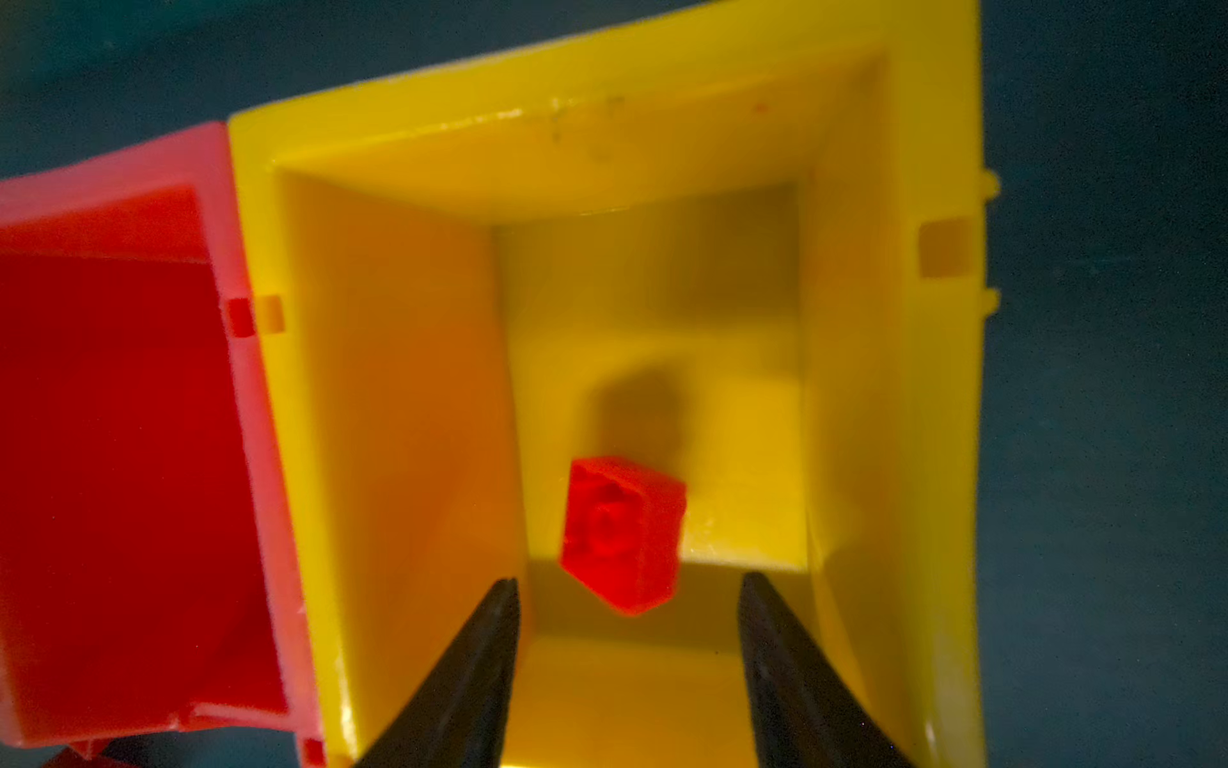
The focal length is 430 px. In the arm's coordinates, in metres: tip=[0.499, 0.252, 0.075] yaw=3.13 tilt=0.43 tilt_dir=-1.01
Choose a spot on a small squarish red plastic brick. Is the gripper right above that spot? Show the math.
Small squarish red plastic brick: pixel (624, 531)
Spot straight below the gripper: (649, 567)
Offset right in the image: about -0.007 m
Offset up in the image: about 0.007 m
Image right, in the arm's axes = (cos(yaw), sin(yaw)) = (cos(3.13), sin(3.13)) = (-1.000, 0.012)
Image up, in the arm's axes = (-sin(yaw), cos(yaw)) = (-0.012, -1.000)
Move = offset right * image right + offset up * image up = -0.007 * (-1.000, 0.012) + 0.007 * (-0.012, -1.000) = (0.007, -0.007) m
Target = tip + move = (0.499, 0.252) + (0.007, -0.007) = (0.506, 0.245) m
Length of the move = sqrt(0.007^2 + (-0.007)^2) = 0.010 m
Lined up (within 0.02 m)? 0.010 < 0.02, so yes
